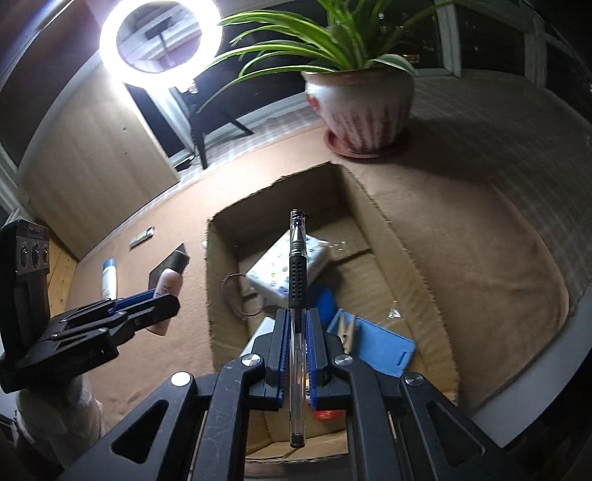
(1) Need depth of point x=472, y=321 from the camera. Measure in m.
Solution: Roughly 0.167 m.
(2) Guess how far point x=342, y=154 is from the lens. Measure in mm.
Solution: Roughly 330 mm.
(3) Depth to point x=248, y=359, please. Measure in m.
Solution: Roughly 0.079 m.
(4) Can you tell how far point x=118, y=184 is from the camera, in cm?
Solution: Roughly 45.0 cm.
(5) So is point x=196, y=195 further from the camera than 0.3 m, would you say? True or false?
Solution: True.
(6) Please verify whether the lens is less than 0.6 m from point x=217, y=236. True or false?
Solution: True.
